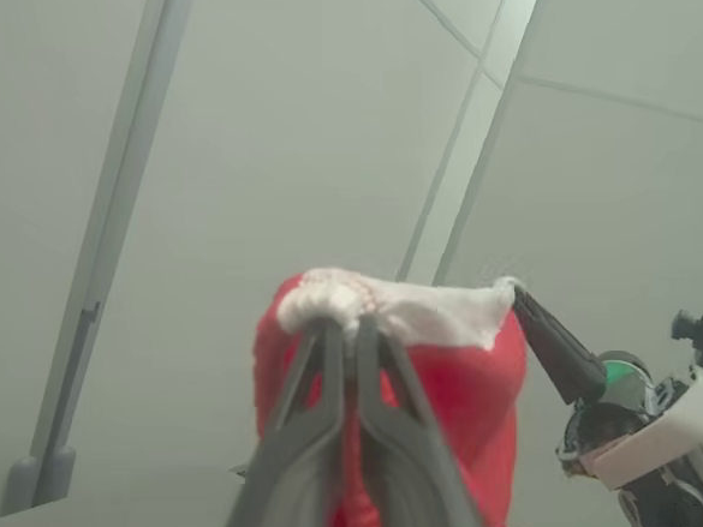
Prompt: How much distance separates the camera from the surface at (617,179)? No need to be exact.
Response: about 101 cm

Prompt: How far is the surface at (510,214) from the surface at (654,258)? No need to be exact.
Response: about 25 cm

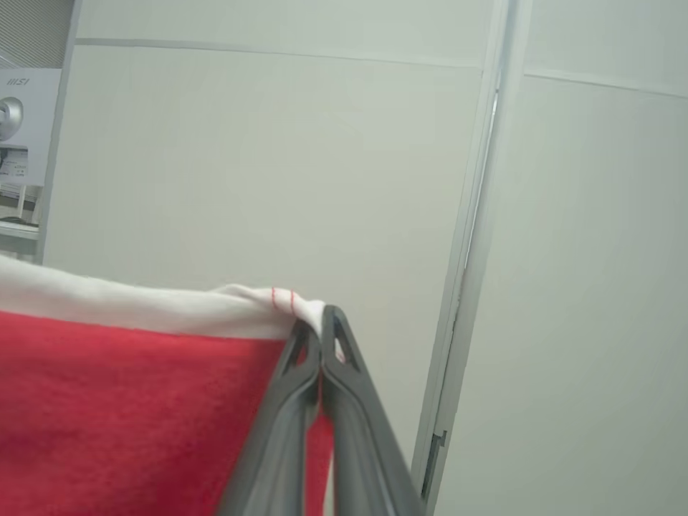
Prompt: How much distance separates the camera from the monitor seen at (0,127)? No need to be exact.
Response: about 98 cm

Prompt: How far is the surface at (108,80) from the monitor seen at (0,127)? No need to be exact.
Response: about 52 cm

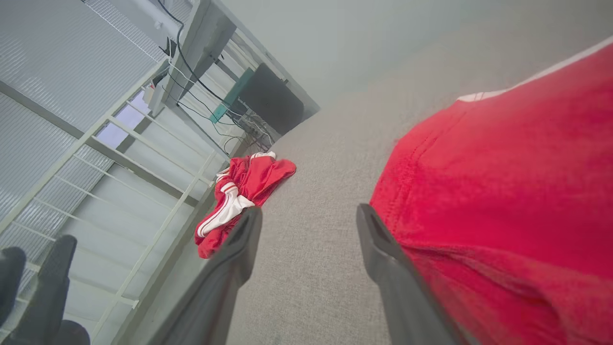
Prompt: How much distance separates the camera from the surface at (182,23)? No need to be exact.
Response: about 97 cm

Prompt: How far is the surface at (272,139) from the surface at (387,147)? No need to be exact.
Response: about 145 cm

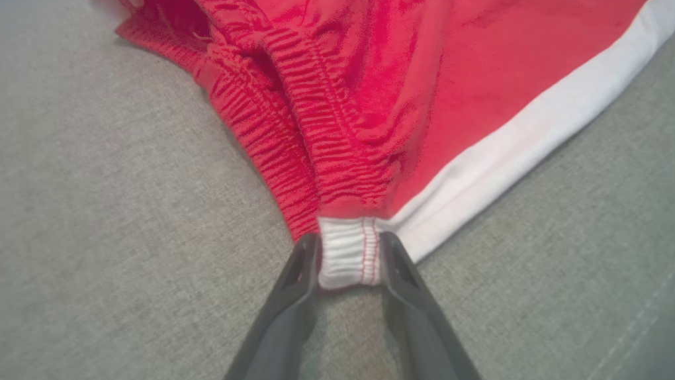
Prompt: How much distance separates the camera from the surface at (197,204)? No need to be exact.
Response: about 11 cm

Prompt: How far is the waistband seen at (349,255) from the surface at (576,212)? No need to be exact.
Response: about 9 cm

